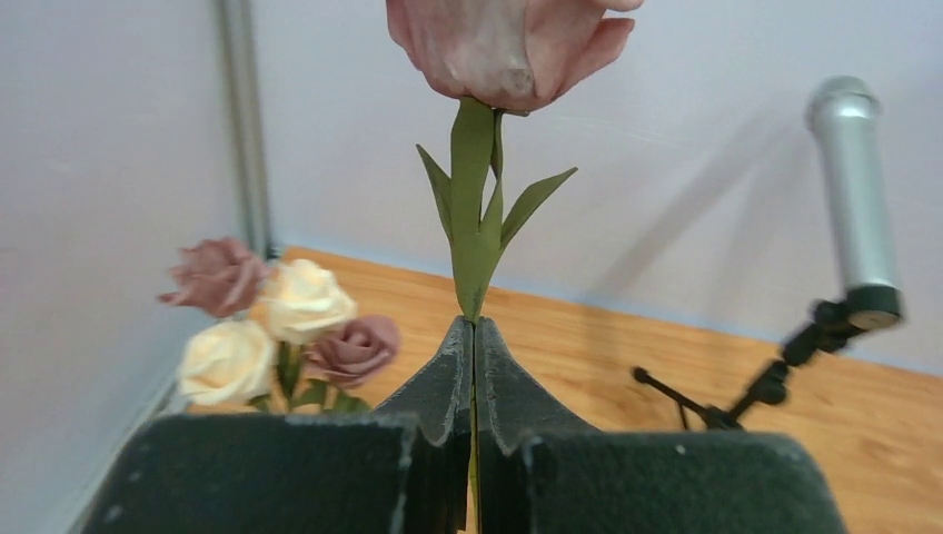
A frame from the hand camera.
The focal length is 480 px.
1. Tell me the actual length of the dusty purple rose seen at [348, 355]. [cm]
4.5
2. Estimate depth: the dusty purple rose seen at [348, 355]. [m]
0.246
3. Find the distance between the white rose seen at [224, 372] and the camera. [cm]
22.9
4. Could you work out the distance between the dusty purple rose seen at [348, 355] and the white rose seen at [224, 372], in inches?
2.3
